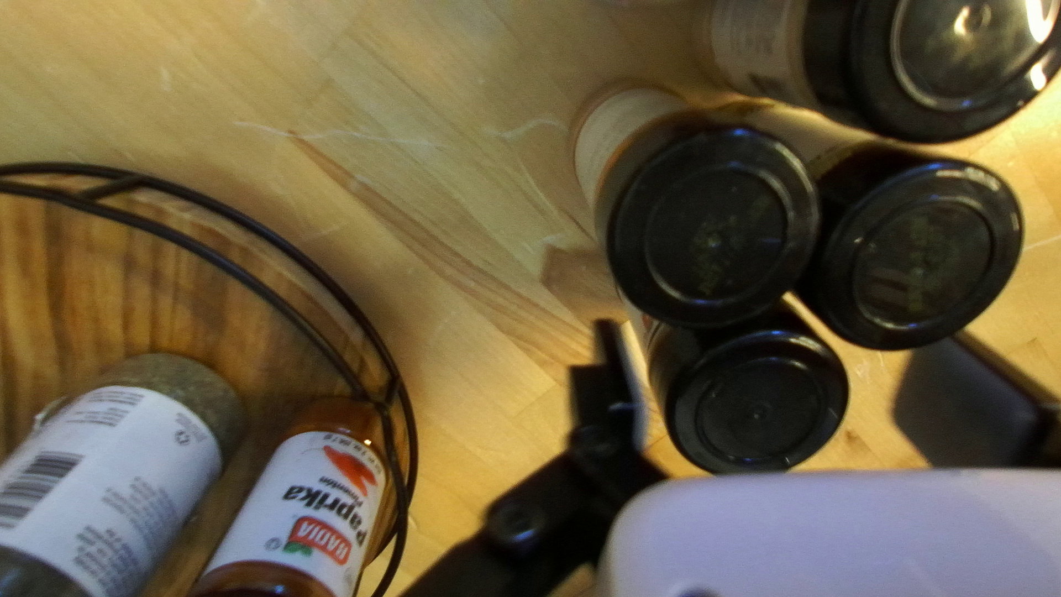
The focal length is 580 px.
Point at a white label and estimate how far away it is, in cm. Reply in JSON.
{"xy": [108, 477], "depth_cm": 16.9}
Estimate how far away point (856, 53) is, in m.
0.107
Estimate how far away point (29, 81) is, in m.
0.203
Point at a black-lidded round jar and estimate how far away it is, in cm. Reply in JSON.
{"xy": [746, 380], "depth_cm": 13.7}
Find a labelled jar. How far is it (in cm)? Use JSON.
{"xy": [698, 187], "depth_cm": 11.7}
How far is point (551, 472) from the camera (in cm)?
11.0
